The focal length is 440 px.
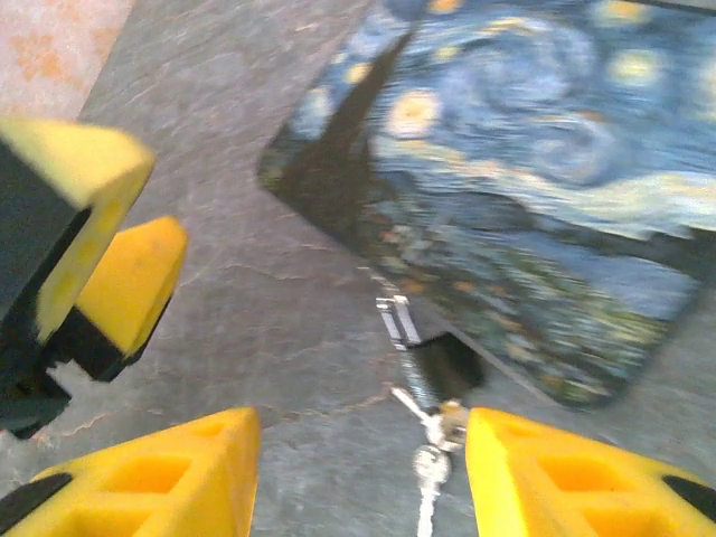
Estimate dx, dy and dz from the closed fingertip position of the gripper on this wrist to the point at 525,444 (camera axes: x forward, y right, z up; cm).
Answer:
(-2.0, 2.7, 0.5)

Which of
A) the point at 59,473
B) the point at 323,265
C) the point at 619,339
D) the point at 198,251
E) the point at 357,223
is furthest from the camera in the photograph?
the point at 198,251

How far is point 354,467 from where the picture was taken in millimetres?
215

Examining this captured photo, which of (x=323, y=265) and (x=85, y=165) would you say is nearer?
(x=85, y=165)

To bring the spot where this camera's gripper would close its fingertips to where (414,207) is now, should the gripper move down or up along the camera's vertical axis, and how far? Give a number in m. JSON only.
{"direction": "up", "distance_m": 0.056}

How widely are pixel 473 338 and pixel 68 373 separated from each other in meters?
0.339

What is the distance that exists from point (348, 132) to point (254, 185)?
0.146m

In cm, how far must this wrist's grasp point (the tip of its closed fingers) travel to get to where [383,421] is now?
13.0

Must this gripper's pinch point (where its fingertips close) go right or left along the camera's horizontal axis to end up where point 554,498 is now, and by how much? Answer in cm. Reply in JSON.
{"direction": "right", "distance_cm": 2.6}

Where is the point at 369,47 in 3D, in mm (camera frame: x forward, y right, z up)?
(197, 3, 99)

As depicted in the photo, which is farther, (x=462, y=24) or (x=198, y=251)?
(x=198, y=251)

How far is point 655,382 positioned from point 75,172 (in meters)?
0.215

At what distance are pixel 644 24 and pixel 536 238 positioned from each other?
0.265 feet

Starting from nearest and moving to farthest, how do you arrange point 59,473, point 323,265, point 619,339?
point 59,473 → point 619,339 → point 323,265

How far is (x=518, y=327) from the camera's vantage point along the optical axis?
0.428ft

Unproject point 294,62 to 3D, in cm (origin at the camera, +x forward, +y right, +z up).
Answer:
(33.9, -5.3, 15.8)

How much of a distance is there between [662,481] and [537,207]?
92mm

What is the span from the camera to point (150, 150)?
389mm

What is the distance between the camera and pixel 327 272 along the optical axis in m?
0.260

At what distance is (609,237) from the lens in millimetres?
126

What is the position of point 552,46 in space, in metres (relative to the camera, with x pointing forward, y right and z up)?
(0.155, 0.068, 0.078)

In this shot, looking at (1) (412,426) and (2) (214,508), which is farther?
(1) (412,426)

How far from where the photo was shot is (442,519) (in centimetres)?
19.0

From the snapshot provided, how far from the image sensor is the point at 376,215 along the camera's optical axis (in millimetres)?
166

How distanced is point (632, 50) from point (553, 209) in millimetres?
60

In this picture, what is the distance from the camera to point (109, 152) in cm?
13.2

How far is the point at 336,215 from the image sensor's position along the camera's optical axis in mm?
175
